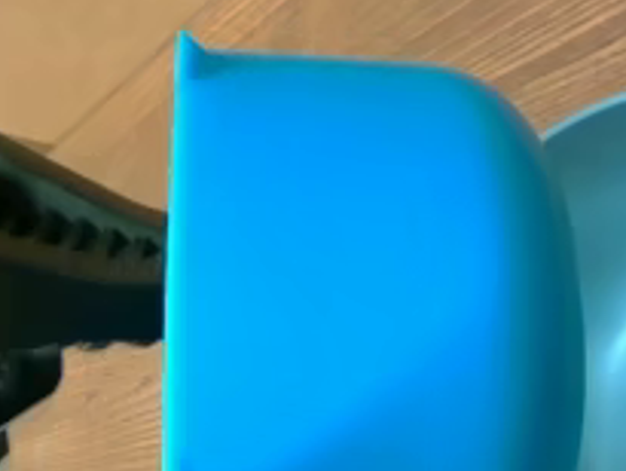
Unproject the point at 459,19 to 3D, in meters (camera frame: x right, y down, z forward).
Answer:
(0.063, -0.094, 0.461)

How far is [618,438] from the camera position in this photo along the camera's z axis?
301mm

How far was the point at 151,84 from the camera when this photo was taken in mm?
738

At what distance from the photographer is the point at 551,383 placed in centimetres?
10.4

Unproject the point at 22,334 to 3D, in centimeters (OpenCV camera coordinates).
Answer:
(-3.6, 1.2, 11.8)

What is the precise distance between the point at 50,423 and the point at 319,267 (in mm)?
760

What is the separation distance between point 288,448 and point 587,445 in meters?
0.23

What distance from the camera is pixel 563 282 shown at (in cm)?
10.8

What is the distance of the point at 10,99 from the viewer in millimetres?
819

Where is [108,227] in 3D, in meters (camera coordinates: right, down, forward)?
(-0.030, -0.001, 0.145)

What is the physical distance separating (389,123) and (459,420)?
33 mm

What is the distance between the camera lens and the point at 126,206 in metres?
0.15

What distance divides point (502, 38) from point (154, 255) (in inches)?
12.62

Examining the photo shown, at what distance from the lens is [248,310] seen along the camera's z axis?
9.8 centimetres

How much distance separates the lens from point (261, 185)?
0.10m

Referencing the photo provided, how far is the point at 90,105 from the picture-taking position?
826 millimetres

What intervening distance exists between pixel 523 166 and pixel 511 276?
0.01 meters
